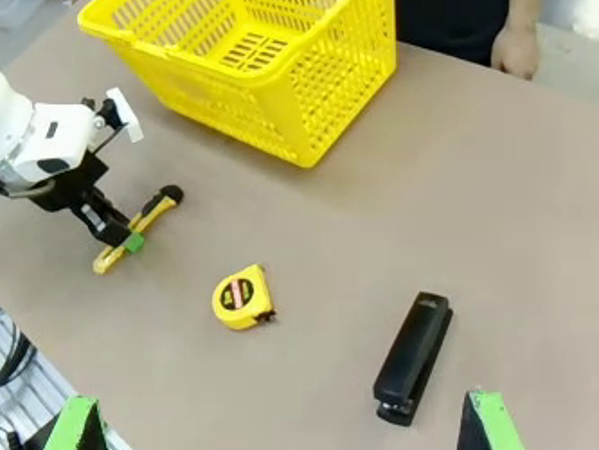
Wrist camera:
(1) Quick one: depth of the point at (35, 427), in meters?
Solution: 0.841 meters
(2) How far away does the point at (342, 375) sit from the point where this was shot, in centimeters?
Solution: 60.6 centimeters
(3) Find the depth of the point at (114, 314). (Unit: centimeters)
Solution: 72.9 centimeters
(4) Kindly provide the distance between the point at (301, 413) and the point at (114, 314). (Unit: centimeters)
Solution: 26.3 centimeters
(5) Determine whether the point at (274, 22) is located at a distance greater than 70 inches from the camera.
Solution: nope
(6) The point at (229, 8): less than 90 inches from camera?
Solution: yep
